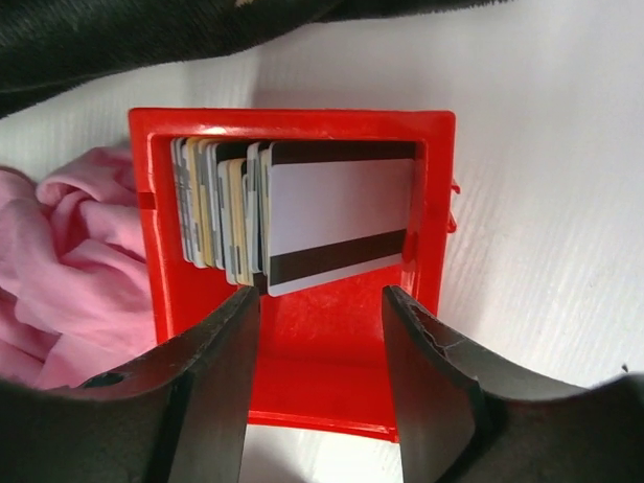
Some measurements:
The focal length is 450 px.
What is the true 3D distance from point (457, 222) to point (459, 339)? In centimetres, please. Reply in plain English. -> As the crow flies, point (457, 222) to point (459, 339) is 15.3 centimeters.
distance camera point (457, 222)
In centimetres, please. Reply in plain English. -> The distance between the lens and point (457, 222) is 24.0 centimeters.
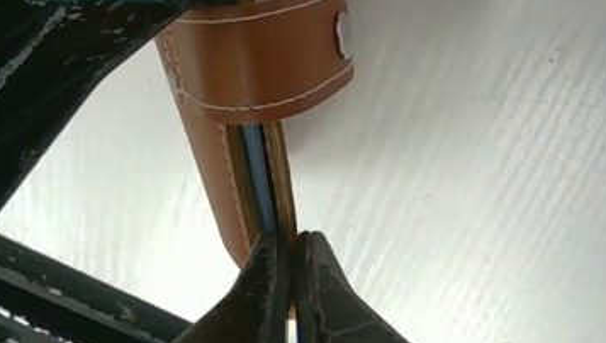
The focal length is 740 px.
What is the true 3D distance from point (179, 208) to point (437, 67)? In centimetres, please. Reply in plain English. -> As the crow flies, point (179, 208) to point (437, 67) is 10.4 centimeters.
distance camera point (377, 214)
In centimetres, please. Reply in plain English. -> The distance between the lens and point (377, 214) is 22.5 centimeters.
